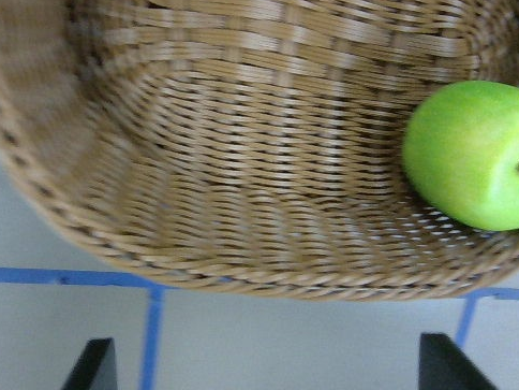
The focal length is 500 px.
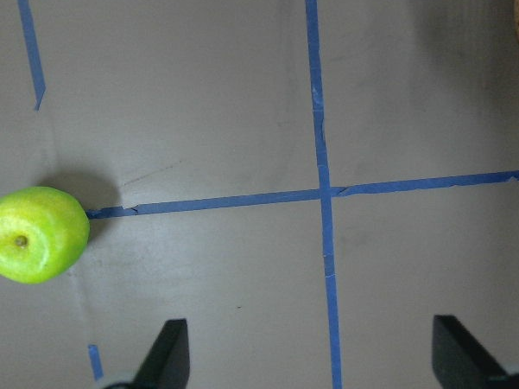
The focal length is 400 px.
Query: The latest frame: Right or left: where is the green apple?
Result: left
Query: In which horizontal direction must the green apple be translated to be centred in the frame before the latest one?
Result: left
